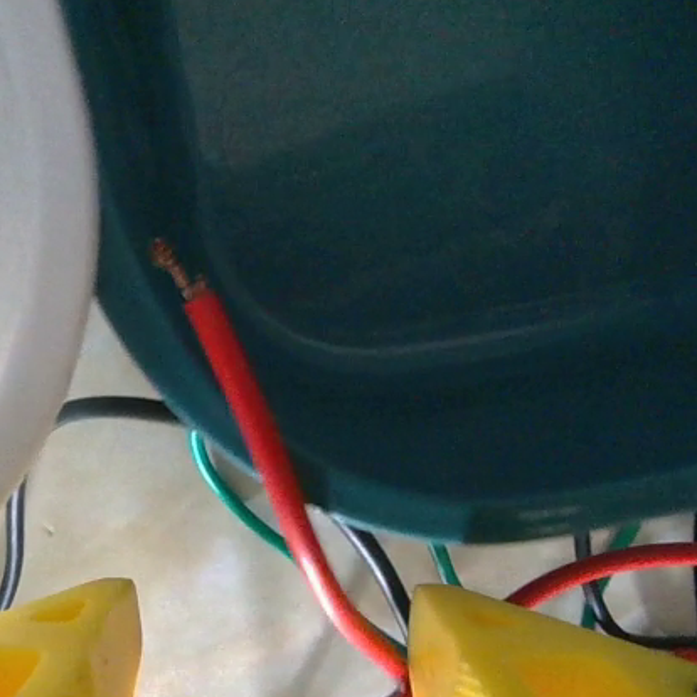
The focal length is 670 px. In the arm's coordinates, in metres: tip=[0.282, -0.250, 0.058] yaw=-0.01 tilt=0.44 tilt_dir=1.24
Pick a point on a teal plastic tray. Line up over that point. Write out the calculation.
Teal plastic tray: at (494, 207)
Where the gripper would land: (242, 530)
Error right in the picture ≈ 0.051 m
Error up in the picture ≈ 0.068 m
Picture right, in the arm's axes = (cos(yaw), sin(yaw)) = (cos(-0.01), sin(-0.01)) = (1.000, -0.010)
Picture up, in the arm's axes = (-sin(yaw), cos(yaw)) = (0.010, 1.000)
Move = error right * picture right + error up * picture up = 0.051 * (1.000, -0.010) + 0.068 * (0.010, 1.000) = (0.052, 0.067) m
Goal = tip + move = (0.282, -0.250) + (0.052, 0.067) = (0.334, -0.183) m
Length of the move = sqrt(0.052^2 + 0.067^2) = 0.085 m
Lined up before the move (within 0.02 m)? 0.085 >= 0.02, so no
